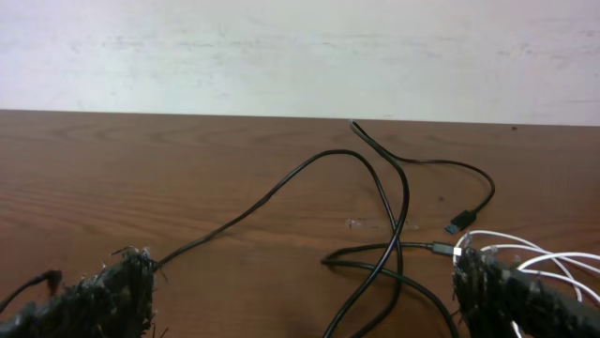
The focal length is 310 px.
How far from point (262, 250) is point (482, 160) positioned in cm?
36.9

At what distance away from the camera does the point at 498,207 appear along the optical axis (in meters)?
0.371

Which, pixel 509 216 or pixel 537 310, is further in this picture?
pixel 509 216

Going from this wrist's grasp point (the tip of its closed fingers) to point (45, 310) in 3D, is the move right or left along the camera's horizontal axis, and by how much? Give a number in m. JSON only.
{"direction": "left", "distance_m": 0.054}

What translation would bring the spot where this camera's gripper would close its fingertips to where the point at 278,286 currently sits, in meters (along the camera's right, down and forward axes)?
(-0.017, 0.075, 0.186)

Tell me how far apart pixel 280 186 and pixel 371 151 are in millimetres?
171

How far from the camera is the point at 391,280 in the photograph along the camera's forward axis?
0.285m

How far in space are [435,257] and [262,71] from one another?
0.435 m

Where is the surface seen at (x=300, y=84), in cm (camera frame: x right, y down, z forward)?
(0.6, -15.8, 58.3)

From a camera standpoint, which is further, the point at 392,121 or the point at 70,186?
the point at 392,121

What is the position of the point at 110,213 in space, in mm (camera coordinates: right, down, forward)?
(-229, 56, 370)

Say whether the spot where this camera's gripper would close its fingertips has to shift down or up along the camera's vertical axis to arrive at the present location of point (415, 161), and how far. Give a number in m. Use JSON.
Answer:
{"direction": "up", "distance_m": 0.044}

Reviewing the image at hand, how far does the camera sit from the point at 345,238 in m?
0.331

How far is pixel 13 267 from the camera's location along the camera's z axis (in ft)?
0.988

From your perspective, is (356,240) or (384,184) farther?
(384,184)

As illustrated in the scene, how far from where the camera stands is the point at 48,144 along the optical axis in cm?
52.8

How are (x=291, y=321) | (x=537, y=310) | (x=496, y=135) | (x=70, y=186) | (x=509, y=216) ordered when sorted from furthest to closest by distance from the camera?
(x=496, y=135)
(x=70, y=186)
(x=509, y=216)
(x=291, y=321)
(x=537, y=310)

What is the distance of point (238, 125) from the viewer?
0.587 m

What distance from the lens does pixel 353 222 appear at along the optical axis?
1.163 feet

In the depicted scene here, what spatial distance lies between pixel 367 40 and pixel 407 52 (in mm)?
74

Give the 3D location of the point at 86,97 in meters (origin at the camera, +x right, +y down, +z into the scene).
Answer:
(-0.449, -0.150, 0.643)

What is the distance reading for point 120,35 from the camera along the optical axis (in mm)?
569

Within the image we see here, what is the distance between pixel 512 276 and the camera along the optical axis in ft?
0.227

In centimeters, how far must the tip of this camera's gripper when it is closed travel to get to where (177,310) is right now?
21.5

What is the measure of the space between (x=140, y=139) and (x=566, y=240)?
625 mm

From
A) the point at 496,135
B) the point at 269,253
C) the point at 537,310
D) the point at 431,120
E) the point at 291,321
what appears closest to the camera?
the point at 537,310

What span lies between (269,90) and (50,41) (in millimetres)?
441
